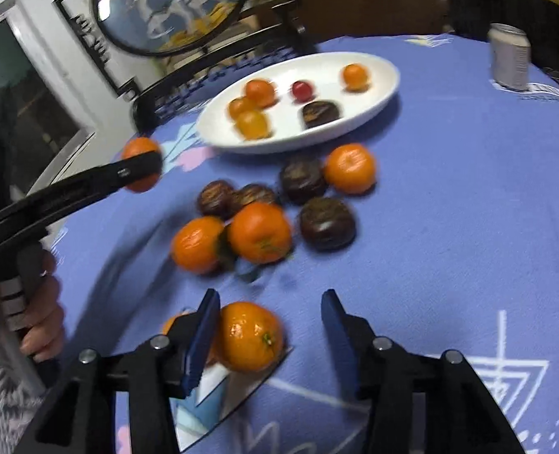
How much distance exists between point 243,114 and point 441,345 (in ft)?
0.85

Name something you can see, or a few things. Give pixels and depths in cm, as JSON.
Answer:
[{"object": "mandarin", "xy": [251, 336], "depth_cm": 11.1}, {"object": "plate", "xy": [375, 91], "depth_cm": 25.1}]

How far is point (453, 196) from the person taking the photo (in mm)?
154

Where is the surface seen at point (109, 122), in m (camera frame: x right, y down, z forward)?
(-0.913, -0.570, 1.061)

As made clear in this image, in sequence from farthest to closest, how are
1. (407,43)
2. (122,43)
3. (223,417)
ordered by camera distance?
(407,43)
(122,43)
(223,417)

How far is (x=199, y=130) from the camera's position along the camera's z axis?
27.3cm

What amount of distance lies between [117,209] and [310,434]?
35.9cm

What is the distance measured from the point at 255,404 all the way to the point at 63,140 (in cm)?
152.3

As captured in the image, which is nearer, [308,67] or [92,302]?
[92,302]

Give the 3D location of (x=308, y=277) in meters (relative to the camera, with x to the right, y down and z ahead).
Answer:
(0.018, 0.032, 0.161)

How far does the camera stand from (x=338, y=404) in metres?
0.11

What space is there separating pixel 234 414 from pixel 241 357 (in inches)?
1.95

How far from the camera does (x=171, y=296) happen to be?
0.616 feet

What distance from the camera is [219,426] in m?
0.11

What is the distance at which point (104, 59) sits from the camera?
324mm

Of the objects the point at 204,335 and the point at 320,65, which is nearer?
the point at 204,335

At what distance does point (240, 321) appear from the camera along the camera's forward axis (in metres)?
0.11

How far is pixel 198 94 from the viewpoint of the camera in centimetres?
44.3
